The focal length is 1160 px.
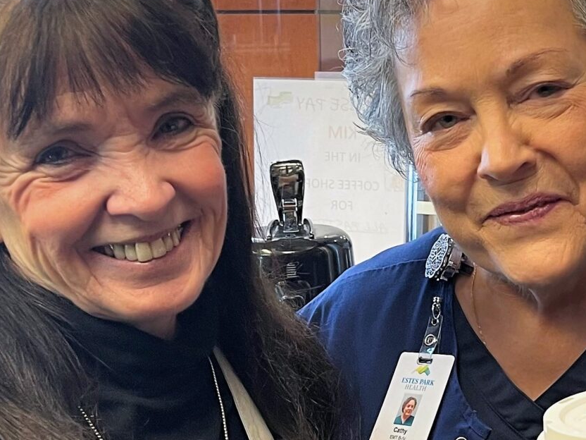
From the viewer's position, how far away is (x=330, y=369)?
60.0 inches

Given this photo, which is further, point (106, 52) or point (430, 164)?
point (430, 164)

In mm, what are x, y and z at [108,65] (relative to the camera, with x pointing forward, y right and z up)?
(1203, -183, 153)

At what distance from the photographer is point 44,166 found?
1222 millimetres

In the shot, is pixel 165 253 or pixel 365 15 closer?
pixel 165 253

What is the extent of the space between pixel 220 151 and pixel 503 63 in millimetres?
353

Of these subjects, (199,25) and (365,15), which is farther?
(365,15)

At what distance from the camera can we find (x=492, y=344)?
1482 mm

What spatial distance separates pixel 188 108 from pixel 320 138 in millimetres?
2009

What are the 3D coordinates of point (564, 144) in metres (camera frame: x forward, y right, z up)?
(1.37, 0.32, 0.09)

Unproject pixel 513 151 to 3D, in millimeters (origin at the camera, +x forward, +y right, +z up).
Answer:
(1363, 261, 81)

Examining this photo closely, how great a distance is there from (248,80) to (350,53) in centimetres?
176

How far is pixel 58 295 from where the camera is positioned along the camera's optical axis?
49.2 inches

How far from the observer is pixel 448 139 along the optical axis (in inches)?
56.3

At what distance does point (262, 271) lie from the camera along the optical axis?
5.07ft

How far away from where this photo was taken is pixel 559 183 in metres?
1.38

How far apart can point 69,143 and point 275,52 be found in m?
2.30

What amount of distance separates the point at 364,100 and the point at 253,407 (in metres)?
0.48

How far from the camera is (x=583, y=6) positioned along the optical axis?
1.40 m

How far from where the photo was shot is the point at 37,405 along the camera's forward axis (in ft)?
3.83

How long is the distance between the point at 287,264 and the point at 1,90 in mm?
1110
